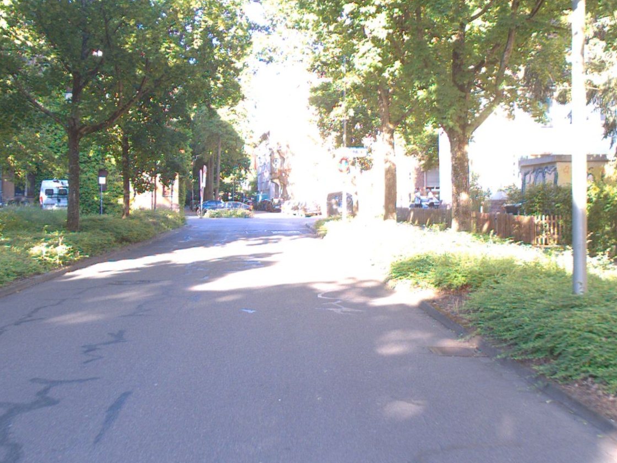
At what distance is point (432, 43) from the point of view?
2179cm

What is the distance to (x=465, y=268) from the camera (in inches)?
548

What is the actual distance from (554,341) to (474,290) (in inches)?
216

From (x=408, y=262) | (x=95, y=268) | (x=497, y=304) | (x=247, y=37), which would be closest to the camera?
(x=497, y=304)

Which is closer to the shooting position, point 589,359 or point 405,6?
point 589,359

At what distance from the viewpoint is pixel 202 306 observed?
13.4 m

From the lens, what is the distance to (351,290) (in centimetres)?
1596

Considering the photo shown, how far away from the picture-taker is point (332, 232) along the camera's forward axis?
120ft

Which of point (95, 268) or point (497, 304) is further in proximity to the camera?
point (95, 268)

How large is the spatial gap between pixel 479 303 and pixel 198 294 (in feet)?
17.2

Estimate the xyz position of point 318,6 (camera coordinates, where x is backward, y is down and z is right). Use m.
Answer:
(-17.33, -4.20, 0.19)

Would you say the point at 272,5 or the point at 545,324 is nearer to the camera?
the point at 545,324

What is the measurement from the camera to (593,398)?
6850 mm

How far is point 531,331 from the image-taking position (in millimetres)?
8802

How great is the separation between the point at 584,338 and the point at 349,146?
28451 millimetres

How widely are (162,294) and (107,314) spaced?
110 inches

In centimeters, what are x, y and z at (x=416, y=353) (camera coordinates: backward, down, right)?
(-939, 122, 113)

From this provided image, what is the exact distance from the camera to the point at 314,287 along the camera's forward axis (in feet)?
54.0

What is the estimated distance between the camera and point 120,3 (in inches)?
958

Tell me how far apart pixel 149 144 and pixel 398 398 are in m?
30.7

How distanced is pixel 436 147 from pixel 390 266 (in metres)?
44.7

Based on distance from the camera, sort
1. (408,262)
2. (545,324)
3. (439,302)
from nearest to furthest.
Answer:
(545,324)
(439,302)
(408,262)

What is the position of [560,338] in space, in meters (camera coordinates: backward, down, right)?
(-8.13, 0.91, 2.27)
